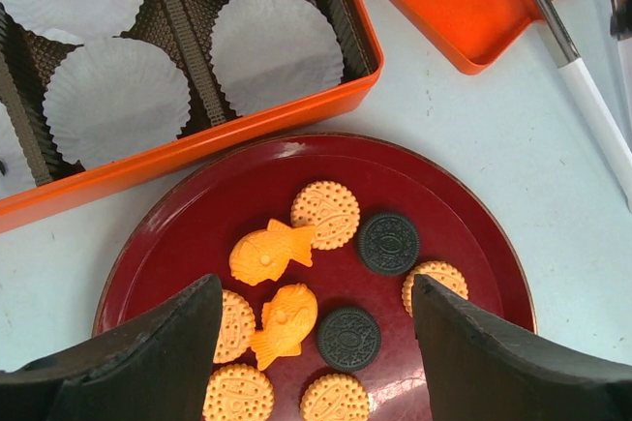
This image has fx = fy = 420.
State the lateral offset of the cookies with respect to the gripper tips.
Right: 0.2 inches.

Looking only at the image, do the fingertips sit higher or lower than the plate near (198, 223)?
Lower.

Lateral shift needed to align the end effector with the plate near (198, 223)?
Left: 3.2 inches.

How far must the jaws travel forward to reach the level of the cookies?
About 4.5 inches.

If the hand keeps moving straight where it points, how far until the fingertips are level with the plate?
About 4.1 inches.

